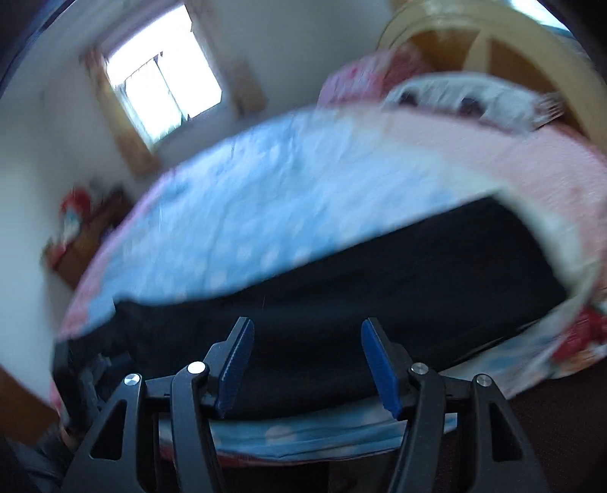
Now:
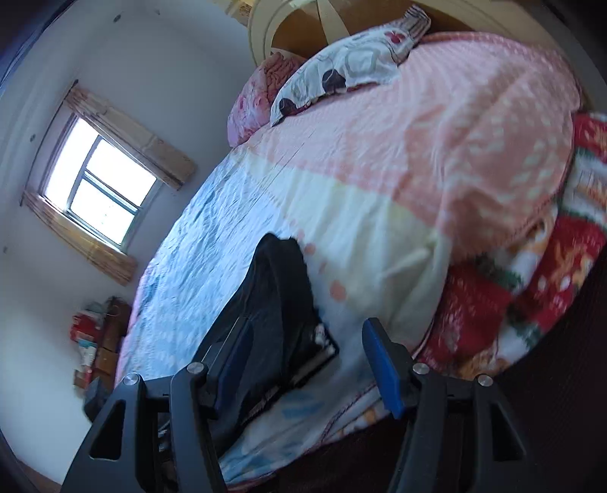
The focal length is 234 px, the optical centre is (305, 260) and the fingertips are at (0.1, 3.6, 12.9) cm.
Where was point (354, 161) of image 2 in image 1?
[522, 184]
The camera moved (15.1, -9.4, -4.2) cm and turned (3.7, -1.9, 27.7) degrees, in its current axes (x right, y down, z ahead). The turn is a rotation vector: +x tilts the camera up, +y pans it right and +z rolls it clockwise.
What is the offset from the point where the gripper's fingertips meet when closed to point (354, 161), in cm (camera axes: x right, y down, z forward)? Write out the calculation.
In image 1: (522, 184)
Lens distortion: too large to triangulate
Depth ~ 22.3 cm
Right of the camera ~ 5.0 cm
Down from the camera ~ -10.3 cm
From the fingertips = (right, down, depth) - fingertips = (5.0, -10.3, 22.3) - (0.1, 3.6, 12.9) = (4.9, -13.9, 9.4) cm
If I closed now, would that point be between the fingertips? no
